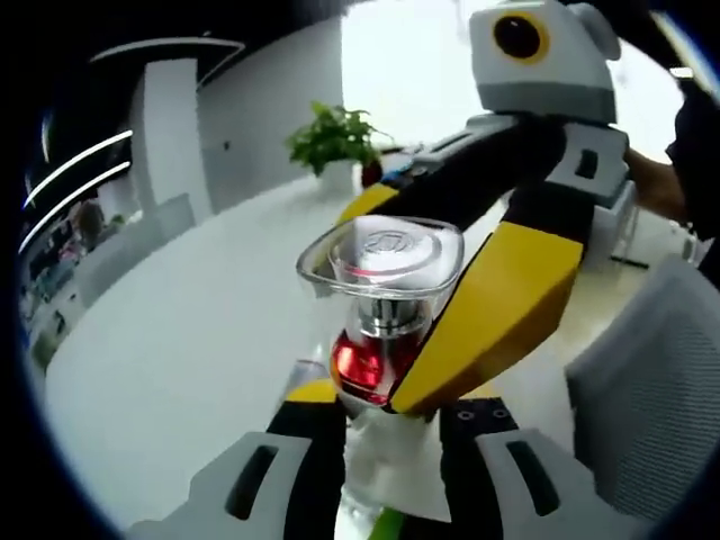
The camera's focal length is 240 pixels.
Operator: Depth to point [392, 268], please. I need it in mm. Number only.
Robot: 56
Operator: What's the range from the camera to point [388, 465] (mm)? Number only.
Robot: 135
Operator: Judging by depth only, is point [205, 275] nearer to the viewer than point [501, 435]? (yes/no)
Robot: No.
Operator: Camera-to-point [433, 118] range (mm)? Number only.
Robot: 1667
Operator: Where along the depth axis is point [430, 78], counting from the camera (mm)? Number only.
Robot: 1451
